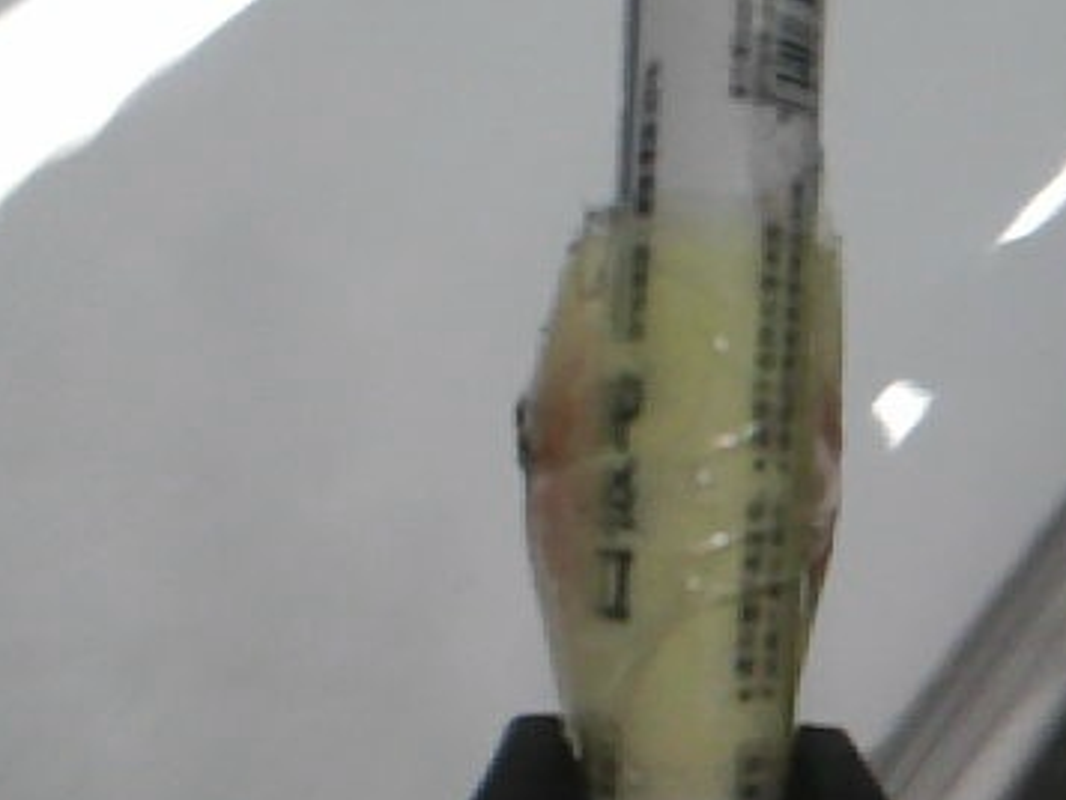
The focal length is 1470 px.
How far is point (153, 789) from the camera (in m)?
0.168
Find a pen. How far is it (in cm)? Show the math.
Location: (685, 398)
Opposite edges: (530, 474), (831, 474)
Apparent size = 831 - 530 = 301 px
Real size ≈ 2.3 cm
Depth = focal length · real size / apparent size = 1470 · 2.3 / 301 = 11.2 cm
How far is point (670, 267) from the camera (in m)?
0.109
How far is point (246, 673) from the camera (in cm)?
17.6
